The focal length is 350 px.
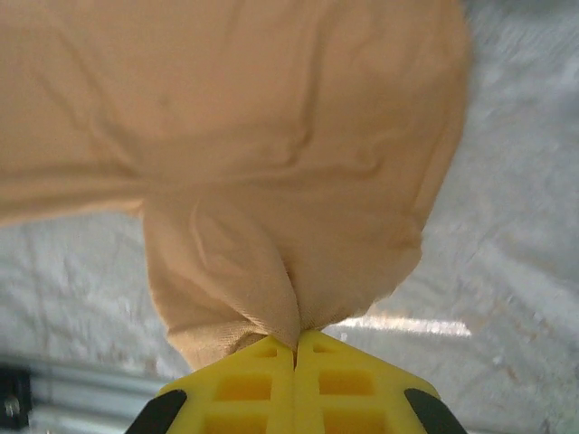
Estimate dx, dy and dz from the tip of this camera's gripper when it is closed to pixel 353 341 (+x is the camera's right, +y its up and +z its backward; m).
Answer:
(0.047, -0.061, -0.180)

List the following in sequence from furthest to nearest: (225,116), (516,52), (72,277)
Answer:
(72,277) → (225,116) → (516,52)

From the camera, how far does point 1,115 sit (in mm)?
343

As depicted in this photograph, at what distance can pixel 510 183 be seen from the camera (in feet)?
0.766

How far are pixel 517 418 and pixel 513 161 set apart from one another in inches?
7.06

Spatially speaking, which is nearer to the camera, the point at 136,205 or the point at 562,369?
the point at 562,369

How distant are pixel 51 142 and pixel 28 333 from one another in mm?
205

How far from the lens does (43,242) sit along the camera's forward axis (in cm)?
35.2

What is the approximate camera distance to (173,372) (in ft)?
1.060

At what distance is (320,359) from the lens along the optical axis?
7.5 centimetres

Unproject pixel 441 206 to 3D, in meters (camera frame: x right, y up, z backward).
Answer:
(0.106, 0.008, -0.247)

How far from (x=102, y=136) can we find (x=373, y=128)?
0.768 ft

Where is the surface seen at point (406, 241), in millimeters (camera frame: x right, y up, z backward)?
(82, -17, -249)

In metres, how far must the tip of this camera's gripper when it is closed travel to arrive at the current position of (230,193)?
0.191

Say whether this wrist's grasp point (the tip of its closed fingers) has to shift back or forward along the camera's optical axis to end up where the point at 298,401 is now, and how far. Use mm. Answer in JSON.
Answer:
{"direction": "back", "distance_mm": 33}

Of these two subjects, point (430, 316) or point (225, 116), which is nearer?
point (430, 316)

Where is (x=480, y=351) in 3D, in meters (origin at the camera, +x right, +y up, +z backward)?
(0.135, -0.095, -0.248)

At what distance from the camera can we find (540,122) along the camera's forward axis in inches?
8.87

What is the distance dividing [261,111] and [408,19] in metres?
0.121

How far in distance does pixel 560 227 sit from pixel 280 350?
9.13 inches

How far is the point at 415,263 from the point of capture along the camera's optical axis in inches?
10.00

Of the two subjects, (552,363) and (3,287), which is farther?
(3,287)

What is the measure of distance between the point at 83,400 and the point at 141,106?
0.984ft

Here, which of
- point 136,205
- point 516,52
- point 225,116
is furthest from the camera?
point 136,205

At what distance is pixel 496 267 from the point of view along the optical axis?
240mm

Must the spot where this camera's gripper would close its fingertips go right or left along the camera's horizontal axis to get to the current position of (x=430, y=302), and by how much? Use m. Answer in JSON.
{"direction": "right", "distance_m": 0.100}

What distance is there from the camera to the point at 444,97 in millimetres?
237
